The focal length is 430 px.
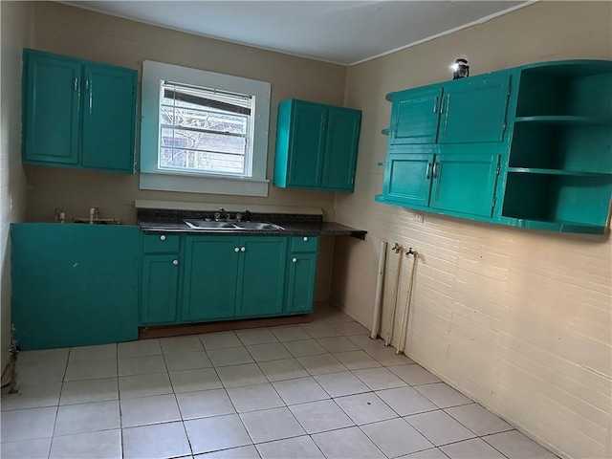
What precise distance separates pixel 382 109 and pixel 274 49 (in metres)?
1.17

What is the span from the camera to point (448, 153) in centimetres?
287

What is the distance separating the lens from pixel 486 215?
8.41ft

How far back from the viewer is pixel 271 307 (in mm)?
3861

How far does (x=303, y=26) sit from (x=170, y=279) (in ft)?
7.46

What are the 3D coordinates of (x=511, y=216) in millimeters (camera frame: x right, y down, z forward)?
(1182, -74, 2469)

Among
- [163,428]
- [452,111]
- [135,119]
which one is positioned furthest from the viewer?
[135,119]

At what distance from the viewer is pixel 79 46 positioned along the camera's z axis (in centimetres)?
341

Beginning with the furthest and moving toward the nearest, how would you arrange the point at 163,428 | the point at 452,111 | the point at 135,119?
the point at 135,119 → the point at 452,111 → the point at 163,428

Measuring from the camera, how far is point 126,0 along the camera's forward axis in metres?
3.15

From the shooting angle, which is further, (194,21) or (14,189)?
(194,21)

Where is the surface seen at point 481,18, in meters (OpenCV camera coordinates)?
(1.20, -1.44, 2.93)

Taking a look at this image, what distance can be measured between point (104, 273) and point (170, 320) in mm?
638

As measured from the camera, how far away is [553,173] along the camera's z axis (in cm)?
223

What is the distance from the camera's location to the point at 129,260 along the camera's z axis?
10.8 feet

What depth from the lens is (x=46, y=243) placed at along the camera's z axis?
3035 millimetres

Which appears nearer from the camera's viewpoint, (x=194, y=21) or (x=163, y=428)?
(x=163, y=428)

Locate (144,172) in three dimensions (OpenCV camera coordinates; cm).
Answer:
(-141, -50, 376)

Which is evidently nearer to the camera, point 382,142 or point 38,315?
point 38,315

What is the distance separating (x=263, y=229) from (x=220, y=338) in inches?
39.4

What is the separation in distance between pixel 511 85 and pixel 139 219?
9.88ft

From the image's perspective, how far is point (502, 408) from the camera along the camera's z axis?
273 cm

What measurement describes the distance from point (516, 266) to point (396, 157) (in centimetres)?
124
